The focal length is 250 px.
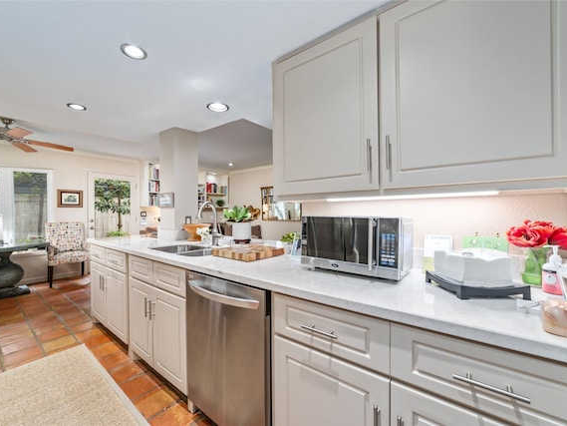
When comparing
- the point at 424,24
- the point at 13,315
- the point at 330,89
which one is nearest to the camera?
the point at 424,24

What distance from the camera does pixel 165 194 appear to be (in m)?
2.98

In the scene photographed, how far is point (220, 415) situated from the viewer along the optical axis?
4.44 ft

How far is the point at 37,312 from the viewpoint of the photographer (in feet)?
9.70

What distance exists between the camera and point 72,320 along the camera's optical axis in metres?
2.76

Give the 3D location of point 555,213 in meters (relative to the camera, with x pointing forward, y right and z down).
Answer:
(1.16, 1.20, 0.00)

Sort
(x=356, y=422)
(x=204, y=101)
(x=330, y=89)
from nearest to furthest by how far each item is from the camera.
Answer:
(x=356, y=422) < (x=330, y=89) < (x=204, y=101)

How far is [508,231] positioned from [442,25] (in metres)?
0.94

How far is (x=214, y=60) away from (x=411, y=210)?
1554 mm

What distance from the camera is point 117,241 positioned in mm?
2630

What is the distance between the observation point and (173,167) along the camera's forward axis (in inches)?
114

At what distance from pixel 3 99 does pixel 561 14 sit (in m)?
3.61

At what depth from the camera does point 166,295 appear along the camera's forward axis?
169cm

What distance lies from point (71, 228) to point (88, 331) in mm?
2683

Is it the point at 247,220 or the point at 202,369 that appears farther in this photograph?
the point at 247,220

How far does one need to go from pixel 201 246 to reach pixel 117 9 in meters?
1.81

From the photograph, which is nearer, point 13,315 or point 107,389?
point 107,389

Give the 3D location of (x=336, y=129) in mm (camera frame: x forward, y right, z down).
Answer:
(1338, 276, -441)

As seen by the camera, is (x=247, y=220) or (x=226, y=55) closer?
(x=226, y=55)

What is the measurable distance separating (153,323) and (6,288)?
143 inches

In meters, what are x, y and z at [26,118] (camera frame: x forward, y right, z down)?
(2.54, -2.70, -0.99)

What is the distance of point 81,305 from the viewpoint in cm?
320

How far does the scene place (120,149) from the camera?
14.0 ft
